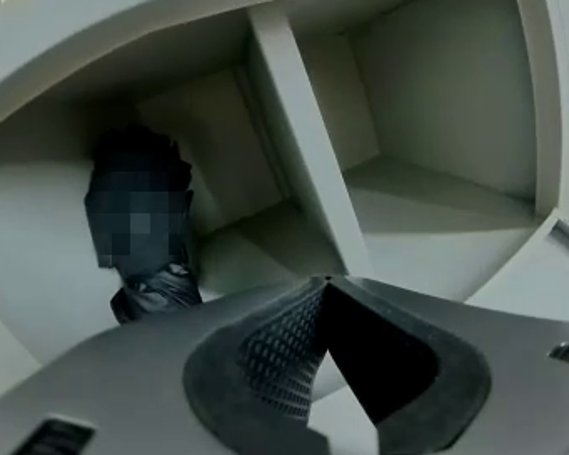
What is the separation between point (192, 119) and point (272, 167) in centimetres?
18.5

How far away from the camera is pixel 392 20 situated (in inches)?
11.08

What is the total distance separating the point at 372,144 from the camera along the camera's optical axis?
21.17 inches

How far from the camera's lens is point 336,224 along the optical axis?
0.577ft

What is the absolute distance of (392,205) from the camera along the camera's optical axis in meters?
0.370

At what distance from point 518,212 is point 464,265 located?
10.3 centimetres

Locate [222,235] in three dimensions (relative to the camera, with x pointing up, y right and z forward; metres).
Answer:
(-0.018, -0.121, 0.504)

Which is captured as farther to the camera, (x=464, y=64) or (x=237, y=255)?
(x=237, y=255)

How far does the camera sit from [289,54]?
0.395 ft

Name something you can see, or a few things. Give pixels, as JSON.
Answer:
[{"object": "umbrella", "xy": [161, 285]}]

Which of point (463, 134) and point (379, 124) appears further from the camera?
point (379, 124)

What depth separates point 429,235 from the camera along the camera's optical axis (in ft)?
0.935

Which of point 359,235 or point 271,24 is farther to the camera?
point 359,235

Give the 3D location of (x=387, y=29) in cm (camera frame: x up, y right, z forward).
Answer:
(32.0, 16.5, 30.3)

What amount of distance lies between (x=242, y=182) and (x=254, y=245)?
15.1 centimetres

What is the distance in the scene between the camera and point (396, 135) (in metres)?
0.449

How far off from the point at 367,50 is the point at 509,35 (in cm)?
29.6

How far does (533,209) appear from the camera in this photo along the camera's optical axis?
0.215 m
